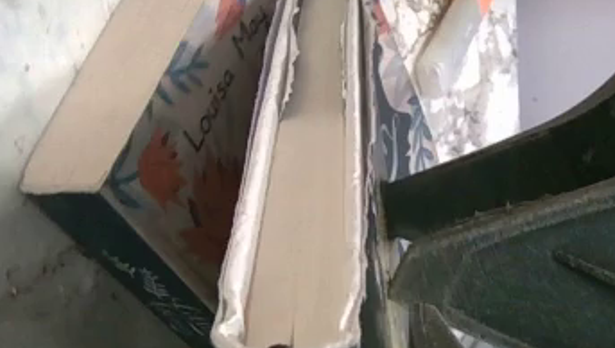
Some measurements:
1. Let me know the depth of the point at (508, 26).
22.7 inches.
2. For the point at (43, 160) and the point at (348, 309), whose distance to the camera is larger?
The point at (43, 160).
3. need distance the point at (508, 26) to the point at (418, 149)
12.1 inches.
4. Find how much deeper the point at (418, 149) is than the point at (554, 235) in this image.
5.7 inches.
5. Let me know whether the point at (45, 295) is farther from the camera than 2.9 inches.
Yes.
